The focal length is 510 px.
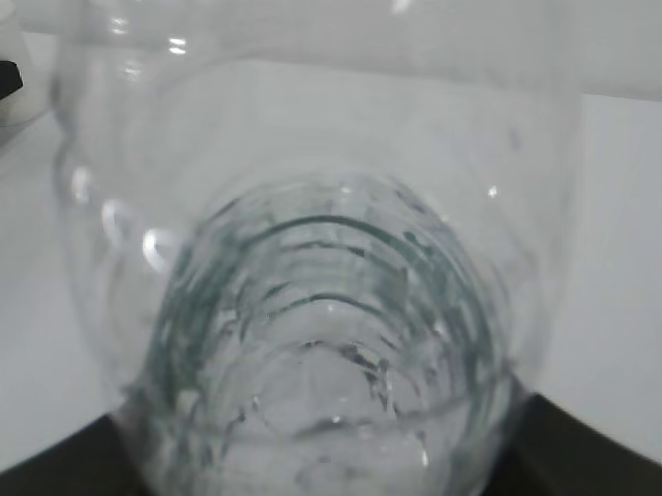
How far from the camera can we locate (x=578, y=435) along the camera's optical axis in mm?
71

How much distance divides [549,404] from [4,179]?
43.0 cm

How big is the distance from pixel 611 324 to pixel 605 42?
242 millimetres

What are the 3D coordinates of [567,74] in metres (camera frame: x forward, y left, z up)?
(0.422, -0.193, 0.128)

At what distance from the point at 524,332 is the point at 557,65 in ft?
0.84

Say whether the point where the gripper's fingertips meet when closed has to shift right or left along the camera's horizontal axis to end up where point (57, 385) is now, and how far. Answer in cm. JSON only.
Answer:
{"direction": "left", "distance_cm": 14.1}

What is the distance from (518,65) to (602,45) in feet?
0.20

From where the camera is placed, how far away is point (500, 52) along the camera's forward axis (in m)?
0.41

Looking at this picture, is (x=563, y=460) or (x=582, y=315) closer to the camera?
(x=563, y=460)

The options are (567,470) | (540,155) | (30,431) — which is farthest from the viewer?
(540,155)

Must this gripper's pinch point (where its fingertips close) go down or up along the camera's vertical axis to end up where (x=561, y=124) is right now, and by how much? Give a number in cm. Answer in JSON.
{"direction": "up", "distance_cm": 10.6}

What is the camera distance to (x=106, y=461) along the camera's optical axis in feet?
0.21

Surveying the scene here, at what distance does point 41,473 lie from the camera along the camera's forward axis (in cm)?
6.2

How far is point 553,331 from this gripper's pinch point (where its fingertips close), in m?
0.19

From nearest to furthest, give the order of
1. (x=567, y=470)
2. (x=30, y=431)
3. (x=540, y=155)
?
1. (x=567, y=470)
2. (x=30, y=431)
3. (x=540, y=155)

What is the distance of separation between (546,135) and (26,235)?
14.73 inches

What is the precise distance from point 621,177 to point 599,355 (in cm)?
15.0

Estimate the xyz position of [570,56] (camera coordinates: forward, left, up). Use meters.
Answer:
(0.411, -0.190, 0.140)

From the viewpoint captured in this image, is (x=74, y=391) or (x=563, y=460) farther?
(x=74, y=391)

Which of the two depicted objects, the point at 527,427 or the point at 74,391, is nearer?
the point at 527,427

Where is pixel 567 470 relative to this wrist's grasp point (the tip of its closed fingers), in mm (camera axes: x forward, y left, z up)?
(-59, -30, -4)

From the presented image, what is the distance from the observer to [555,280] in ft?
0.95

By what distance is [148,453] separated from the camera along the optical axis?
0.227ft

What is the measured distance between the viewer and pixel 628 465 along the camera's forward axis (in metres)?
0.06

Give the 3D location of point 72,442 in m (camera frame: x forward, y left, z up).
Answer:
(0.071, 0.036, -0.029)

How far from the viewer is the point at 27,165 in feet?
1.32

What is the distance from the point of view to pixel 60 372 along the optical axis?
0.27m
